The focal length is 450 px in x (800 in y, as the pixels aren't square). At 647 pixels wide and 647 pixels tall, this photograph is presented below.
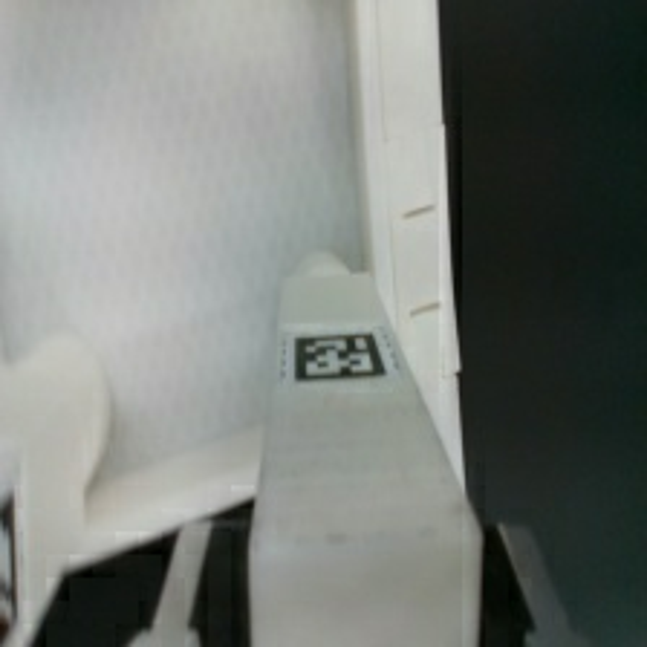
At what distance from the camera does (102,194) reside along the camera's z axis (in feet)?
0.578

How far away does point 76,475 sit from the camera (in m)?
0.156

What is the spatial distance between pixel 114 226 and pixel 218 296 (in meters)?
0.042

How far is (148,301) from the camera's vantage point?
0.182 metres

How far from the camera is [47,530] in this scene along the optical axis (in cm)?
13.6

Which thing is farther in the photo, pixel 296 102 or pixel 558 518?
pixel 558 518

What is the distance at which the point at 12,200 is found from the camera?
0.568 feet

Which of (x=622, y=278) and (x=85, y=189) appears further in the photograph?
(x=622, y=278)

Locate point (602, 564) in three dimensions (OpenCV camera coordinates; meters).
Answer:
(0.132, 0.067, 0.221)

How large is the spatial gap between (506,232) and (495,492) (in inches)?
2.64

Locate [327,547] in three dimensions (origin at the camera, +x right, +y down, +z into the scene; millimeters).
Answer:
(0, 19, 66)

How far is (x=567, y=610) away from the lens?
0.724ft

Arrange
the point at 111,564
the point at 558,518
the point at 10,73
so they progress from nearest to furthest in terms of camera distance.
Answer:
the point at 10,73
the point at 111,564
the point at 558,518

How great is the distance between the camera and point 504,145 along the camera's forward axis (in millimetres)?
192

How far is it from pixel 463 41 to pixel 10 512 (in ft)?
0.585

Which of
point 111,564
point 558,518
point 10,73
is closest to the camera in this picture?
point 10,73

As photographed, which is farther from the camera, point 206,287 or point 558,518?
point 558,518

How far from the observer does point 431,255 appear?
167 mm

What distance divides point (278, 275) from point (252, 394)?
0.030 m

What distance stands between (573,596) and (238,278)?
0.180 meters

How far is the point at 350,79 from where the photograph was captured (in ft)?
0.564

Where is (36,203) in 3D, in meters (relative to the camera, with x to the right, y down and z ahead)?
(-0.111, -0.025, 0.174)

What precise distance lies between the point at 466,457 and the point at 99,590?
6.40 inches
